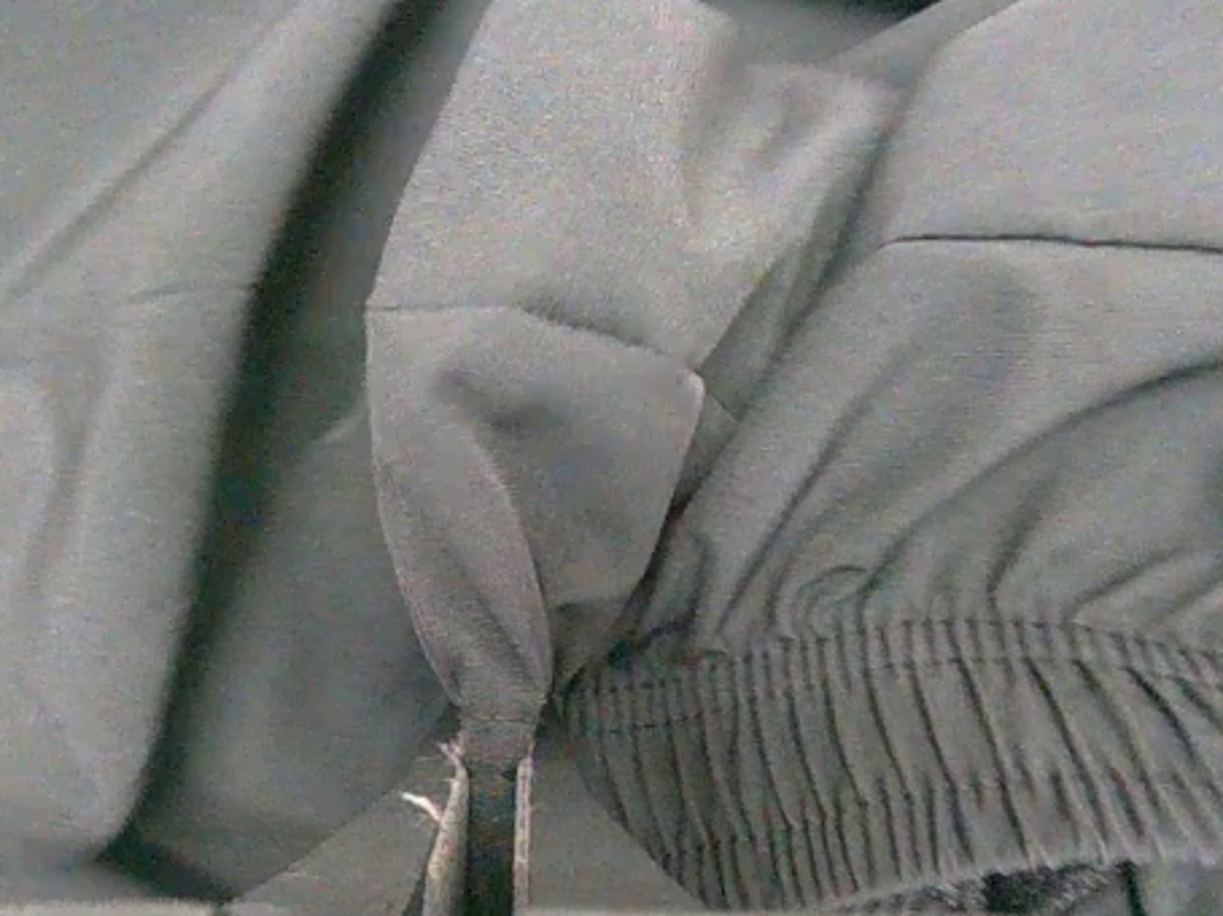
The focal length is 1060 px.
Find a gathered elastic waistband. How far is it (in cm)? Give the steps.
Location: (928, 744)
Edge pixels: (967, 881), (987, 621)
Size in the image = sqrt((987 - 967)^2 + (881 - 621)^2) = 261 px
Real size ≈ 3.5 cm
Depth = focal length * real size / size in the image = 1060 * 3.5 / 261 = 14.2 cm
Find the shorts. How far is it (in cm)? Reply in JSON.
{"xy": [537, 435], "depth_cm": 14.0}
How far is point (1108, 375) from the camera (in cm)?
14.3
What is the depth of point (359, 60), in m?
0.167
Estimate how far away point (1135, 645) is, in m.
0.142
